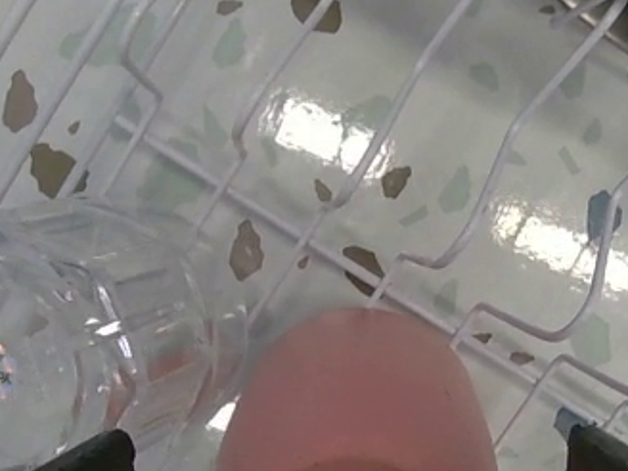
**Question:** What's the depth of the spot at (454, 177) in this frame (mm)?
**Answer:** Depth: 261 mm.

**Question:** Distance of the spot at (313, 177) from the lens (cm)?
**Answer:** I'd estimate 26.6 cm.

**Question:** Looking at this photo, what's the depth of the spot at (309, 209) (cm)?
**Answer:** Close to 26.5 cm.

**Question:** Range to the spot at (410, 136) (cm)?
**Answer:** The camera is 26.3 cm from the spot at (410, 136).

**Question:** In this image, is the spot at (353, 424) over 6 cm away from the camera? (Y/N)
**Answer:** Y

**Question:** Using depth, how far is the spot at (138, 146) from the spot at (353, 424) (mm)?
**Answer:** That's roughly 163 mm.

